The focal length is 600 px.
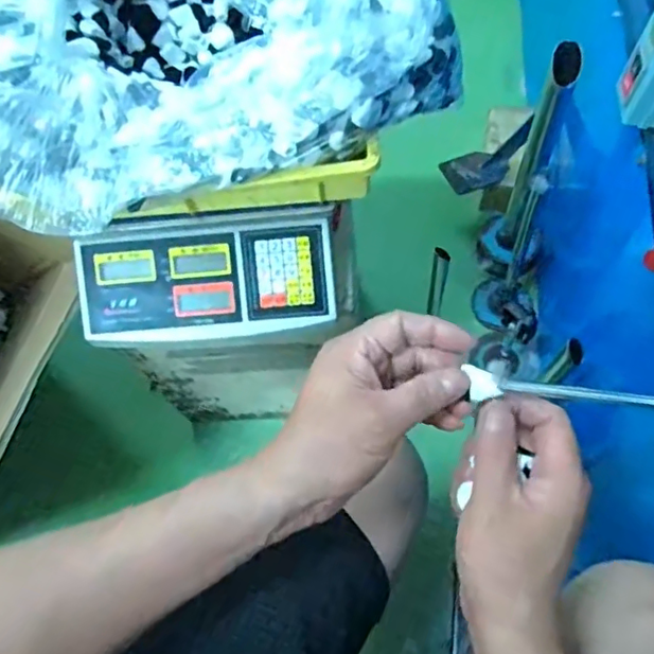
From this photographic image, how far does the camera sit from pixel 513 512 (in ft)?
1.10

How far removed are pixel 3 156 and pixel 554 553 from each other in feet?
1.55

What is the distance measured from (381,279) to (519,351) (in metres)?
0.29

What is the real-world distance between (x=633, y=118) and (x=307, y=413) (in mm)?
456

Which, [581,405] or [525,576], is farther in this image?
[581,405]

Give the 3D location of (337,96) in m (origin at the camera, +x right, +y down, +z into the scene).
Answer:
(0.008, -0.181, 0.460)

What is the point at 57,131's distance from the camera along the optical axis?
1.522 feet

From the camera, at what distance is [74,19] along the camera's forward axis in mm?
491

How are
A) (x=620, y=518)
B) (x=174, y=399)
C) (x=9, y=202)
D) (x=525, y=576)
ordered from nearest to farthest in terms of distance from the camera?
(x=525, y=576) → (x=9, y=202) → (x=620, y=518) → (x=174, y=399)

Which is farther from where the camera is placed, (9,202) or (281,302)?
(281,302)

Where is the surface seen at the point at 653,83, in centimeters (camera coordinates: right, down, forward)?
(29.7, -22.2, 52.9)

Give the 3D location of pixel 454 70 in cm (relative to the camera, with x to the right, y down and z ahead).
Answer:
(11.9, -24.0, 54.5)

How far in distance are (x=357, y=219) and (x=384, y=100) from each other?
2.154ft

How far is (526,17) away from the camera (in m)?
1.25

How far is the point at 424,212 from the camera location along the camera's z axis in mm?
1096

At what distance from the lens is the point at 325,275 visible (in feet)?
1.96

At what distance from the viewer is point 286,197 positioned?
0.57 metres

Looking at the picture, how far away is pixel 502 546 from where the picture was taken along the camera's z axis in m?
0.33

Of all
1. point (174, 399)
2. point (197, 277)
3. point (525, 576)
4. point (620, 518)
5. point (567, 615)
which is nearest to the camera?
point (525, 576)

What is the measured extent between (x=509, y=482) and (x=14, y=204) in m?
0.41

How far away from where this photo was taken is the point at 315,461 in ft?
1.10

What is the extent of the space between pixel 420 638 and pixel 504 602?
0.20 meters

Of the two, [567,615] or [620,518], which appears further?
[620,518]
